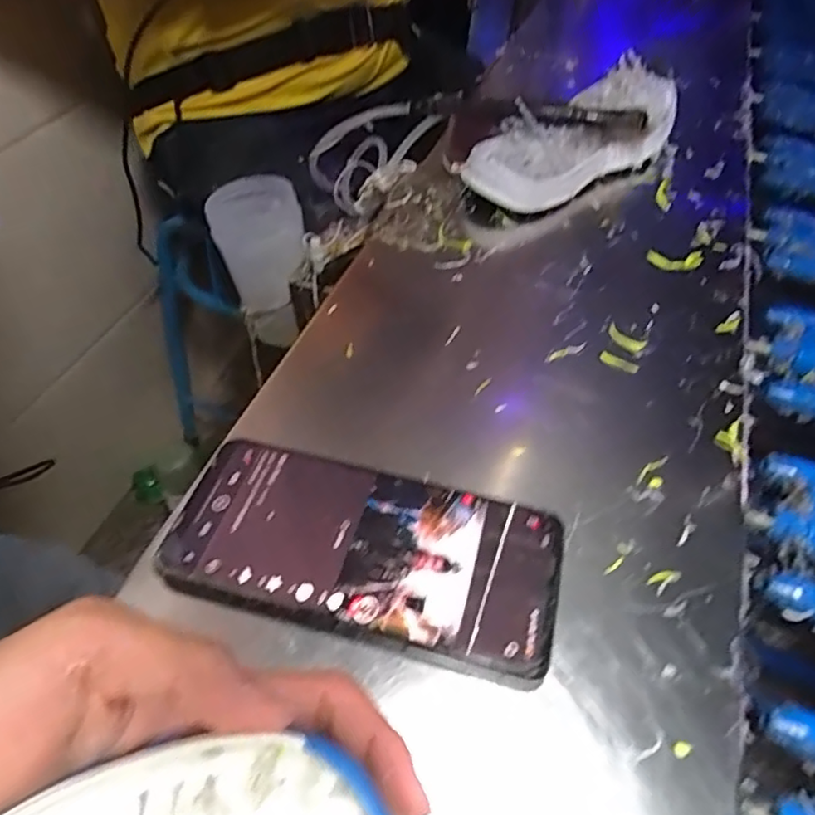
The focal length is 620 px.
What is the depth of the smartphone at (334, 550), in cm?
25.7
